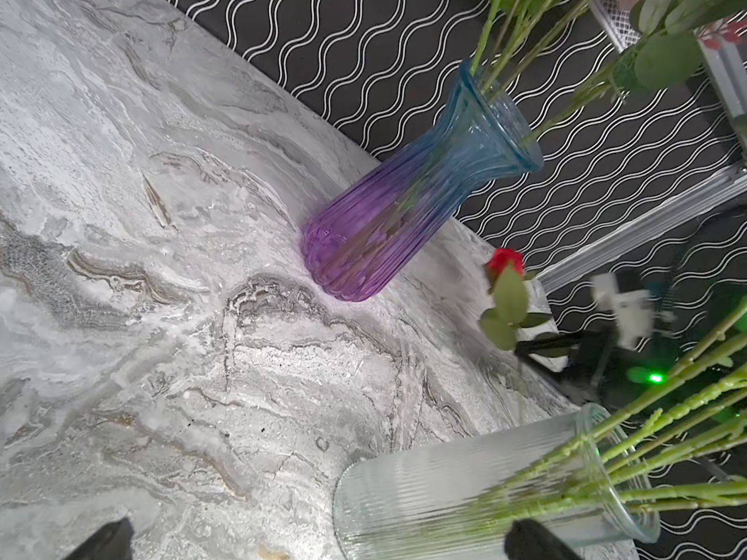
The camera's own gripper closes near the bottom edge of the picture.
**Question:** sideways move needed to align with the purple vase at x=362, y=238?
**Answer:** Maybe 4.2 cm right.

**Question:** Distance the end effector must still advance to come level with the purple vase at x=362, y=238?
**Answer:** 31.2 cm or so.

